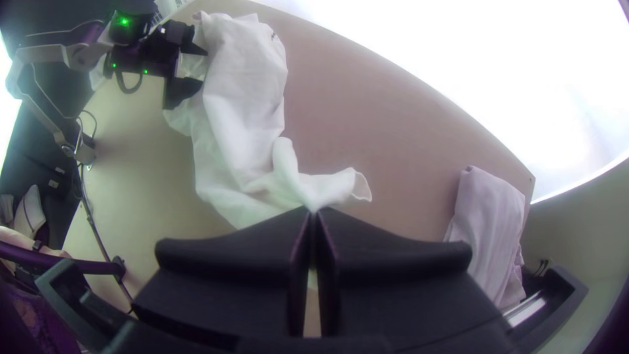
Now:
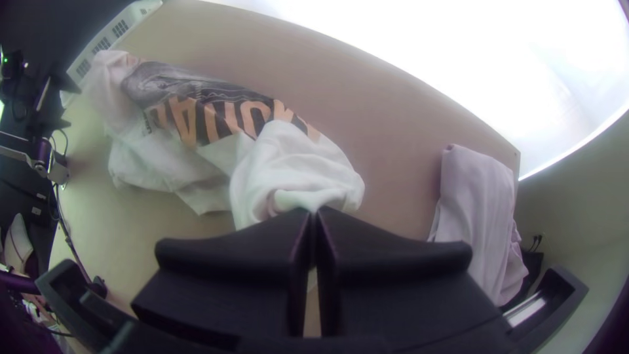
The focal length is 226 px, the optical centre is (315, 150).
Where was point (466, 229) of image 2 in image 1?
[473, 249]
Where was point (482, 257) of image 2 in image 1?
[484, 275]
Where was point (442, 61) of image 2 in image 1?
[470, 80]
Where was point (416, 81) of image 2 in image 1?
[443, 100]
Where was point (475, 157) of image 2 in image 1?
[490, 180]
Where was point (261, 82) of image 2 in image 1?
[296, 88]
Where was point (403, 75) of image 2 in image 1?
[431, 93]
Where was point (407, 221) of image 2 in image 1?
[420, 234]
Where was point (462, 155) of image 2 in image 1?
[479, 178]
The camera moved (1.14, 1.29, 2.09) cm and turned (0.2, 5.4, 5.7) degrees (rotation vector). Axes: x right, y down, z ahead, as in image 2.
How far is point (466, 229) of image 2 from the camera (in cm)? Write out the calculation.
In image 1: (473, 249)
Lens distortion: too large to triangulate
Estimated depth ≈ 24.7 cm
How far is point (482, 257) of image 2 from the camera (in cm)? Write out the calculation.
In image 1: (484, 275)
Lens distortion: too large to triangulate
Estimated depth ≈ 22.5 cm
